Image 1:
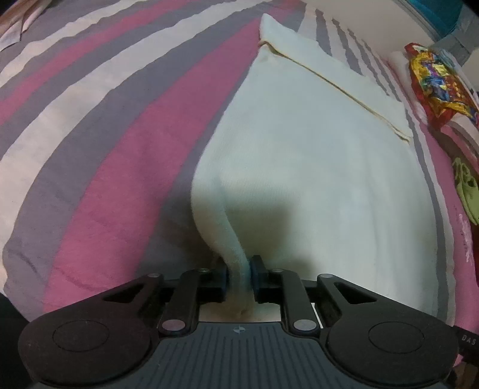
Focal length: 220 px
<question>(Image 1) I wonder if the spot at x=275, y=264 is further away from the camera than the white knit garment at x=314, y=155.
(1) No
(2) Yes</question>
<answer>1</answer>
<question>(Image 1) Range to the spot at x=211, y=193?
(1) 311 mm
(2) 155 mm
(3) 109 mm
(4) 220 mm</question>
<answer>2</answer>
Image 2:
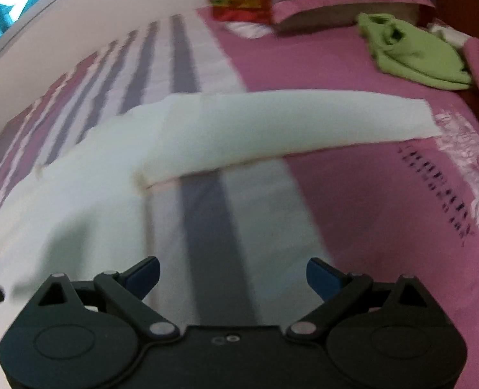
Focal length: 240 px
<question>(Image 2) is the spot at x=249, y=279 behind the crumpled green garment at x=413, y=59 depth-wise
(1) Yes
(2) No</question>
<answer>2</answer>
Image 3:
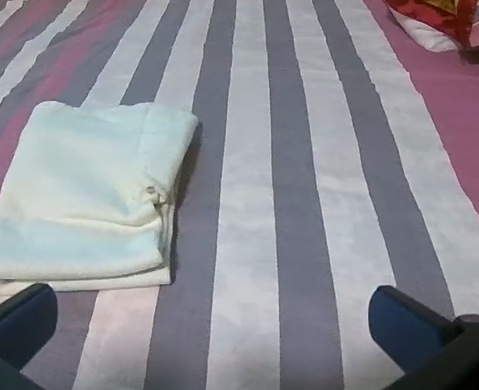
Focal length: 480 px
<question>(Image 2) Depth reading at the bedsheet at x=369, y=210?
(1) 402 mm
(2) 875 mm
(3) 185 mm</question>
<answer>3</answer>
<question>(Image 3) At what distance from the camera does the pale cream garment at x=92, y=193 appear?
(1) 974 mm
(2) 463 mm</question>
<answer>2</answer>
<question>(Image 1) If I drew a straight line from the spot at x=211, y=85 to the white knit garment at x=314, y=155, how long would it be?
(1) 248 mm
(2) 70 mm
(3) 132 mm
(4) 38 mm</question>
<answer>3</answer>
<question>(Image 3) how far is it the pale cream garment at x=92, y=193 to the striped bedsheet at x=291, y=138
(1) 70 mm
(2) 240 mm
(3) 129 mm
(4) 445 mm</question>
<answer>2</answer>
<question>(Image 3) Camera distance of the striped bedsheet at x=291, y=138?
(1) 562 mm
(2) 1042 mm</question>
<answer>1</answer>
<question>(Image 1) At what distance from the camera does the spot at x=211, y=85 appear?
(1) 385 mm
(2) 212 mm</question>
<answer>2</answer>
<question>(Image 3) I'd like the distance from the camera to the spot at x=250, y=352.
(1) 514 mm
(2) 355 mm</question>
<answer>2</answer>
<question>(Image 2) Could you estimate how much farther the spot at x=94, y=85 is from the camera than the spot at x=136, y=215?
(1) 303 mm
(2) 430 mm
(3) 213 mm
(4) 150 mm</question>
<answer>1</answer>
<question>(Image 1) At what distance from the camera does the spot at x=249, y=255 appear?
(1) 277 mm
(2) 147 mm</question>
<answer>2</answer>
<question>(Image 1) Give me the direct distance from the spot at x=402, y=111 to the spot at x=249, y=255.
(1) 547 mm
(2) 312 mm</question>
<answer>1</answer>
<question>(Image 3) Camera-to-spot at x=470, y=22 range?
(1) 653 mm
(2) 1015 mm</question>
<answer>1</answer>
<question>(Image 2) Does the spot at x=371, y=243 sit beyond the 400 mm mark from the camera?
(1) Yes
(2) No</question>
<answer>2</answer>
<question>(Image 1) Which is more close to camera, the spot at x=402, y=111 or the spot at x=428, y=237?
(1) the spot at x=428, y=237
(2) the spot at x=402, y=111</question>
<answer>1</answer>
